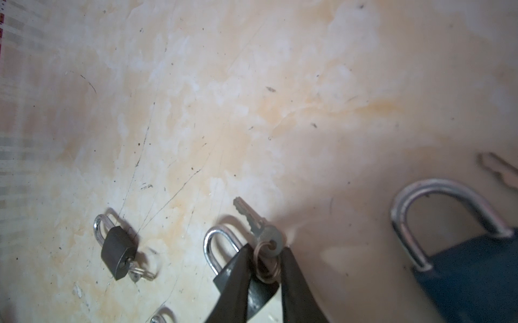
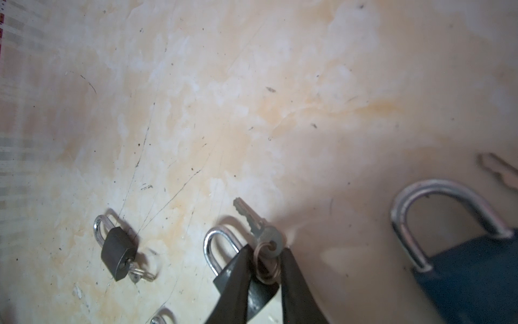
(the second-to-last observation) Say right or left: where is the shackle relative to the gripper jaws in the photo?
right
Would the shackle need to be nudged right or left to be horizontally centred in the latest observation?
left
